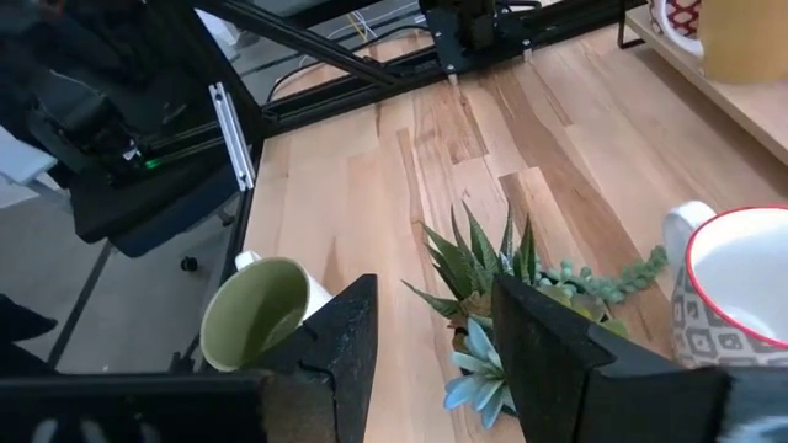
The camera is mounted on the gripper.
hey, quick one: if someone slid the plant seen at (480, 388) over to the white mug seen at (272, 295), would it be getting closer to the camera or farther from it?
farther
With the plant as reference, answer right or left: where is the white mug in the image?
left
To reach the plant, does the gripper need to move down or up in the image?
down
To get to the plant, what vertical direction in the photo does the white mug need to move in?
down
